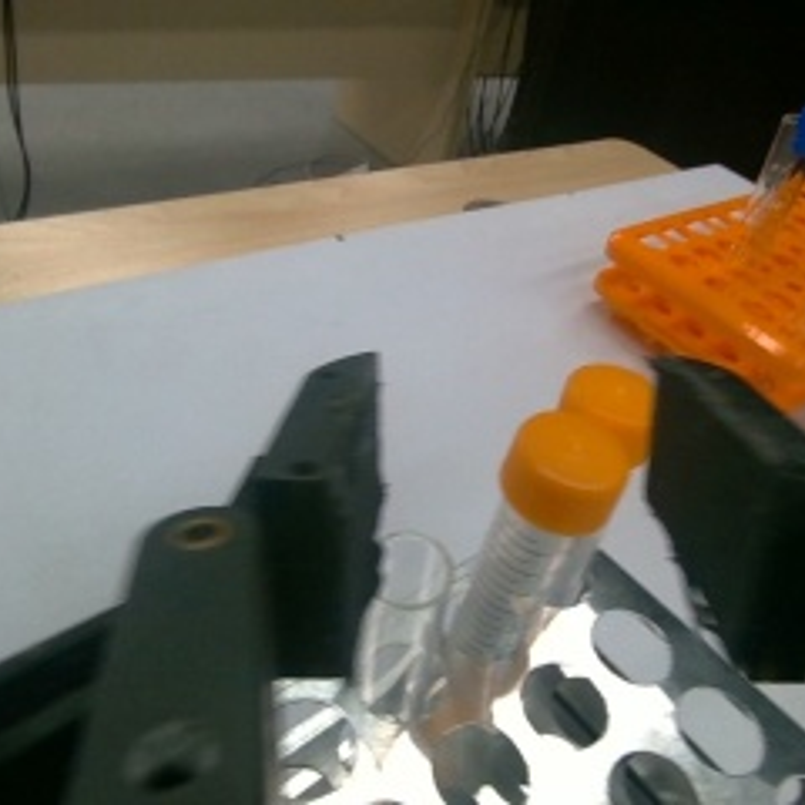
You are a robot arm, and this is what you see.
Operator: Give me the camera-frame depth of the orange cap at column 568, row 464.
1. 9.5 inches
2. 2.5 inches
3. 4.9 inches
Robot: 3. 4.9 inches
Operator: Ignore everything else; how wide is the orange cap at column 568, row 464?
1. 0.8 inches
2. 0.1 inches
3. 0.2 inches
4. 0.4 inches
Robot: 1. 0.8 inches
